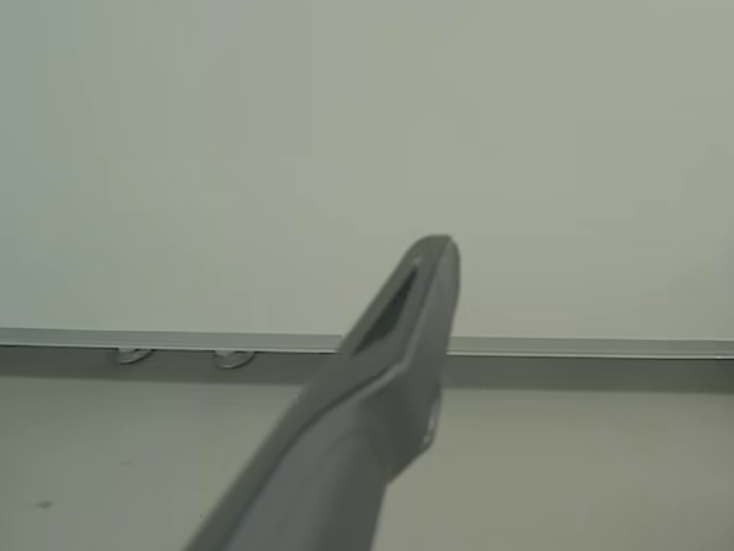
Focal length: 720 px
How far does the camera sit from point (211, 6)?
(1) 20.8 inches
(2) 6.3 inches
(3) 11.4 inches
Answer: (1)
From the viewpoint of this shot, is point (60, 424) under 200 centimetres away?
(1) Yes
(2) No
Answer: (1)
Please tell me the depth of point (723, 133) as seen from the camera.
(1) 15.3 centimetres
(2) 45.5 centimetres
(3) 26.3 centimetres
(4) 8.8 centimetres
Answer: (2)
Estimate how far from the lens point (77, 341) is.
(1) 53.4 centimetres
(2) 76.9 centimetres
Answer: (2)
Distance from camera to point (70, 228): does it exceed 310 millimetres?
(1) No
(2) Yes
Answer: (2)
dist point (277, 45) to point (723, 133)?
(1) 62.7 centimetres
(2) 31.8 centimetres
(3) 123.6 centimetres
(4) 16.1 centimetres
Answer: (2)
